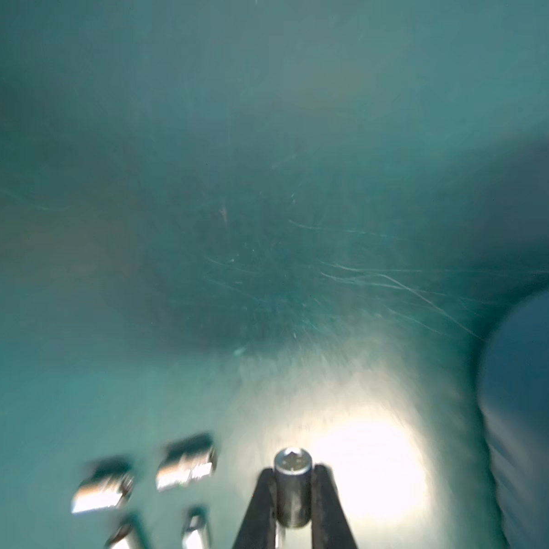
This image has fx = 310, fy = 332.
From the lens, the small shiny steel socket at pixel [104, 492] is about 0.14 m away.
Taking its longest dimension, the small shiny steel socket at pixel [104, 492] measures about 0.03 m.
